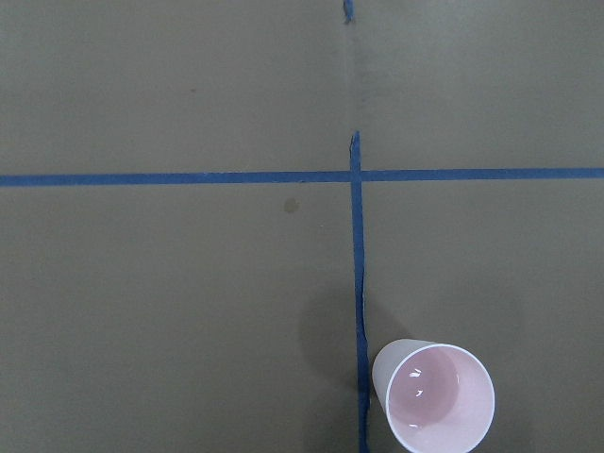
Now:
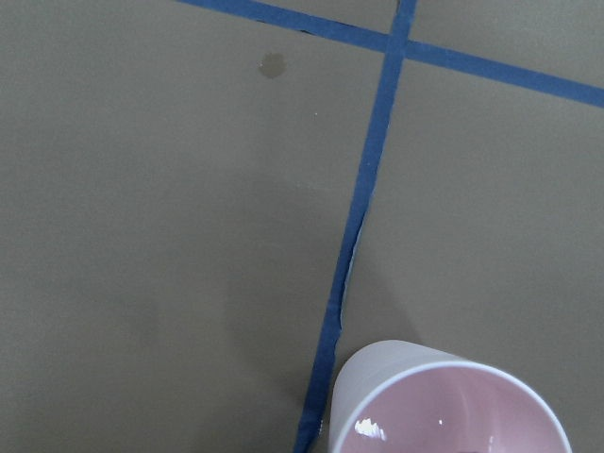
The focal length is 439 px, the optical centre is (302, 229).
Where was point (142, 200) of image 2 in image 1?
[238, 300]
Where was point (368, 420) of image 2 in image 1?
[395, 387]
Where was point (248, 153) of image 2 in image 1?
[290, 258]
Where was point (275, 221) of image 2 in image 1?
[315, 292]
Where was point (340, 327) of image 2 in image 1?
[366, 341]
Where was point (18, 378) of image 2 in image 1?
[196, 420]
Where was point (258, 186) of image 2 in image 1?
[300, 275]
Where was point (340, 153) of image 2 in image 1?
[340, 244]
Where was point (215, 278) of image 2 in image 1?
[291, 333]
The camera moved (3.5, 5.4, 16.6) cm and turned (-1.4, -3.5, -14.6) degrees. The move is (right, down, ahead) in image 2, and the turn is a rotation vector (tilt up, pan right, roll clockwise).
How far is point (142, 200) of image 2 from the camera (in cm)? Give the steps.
Match in image 1: (238, 300)
Lens distortion: small
With the camera's turn undone = (238, 300) rotated by (1.4, 3.5, 14.6) degrees = (251, 274)
Disparity in x = 251 - 142 = 109 px
Pixels from centre = 251 - 302 = -51 px
Depth = (focal length * move right - pixels from centre * move ahead) / disparity = (439 * 3.5 - (-51) * 16.6) / 109 = (1536.5 - (-846.6)) / 109 = 2383.1 / 109 = 21.9 cm
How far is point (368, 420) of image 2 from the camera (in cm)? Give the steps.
Match in image 1: (395, 387)
Lens distortion: small
With the camera's turn undone = (395, 387) rotated by (1.4, 3.5, 14.6) degrees = (380, 399)
Disparity in y = 399 - 420 = -21 px
Pixels from centre = 399 - 229 = 170 px
Depth = (focal length * move down - pixels from centre * move ahead) / disparity = (439 * 5.4 - 170 * 16.6) / (-21) = (2370.6 - 2822) / (-21) = -451.4 / (-21) = 21.5 cm
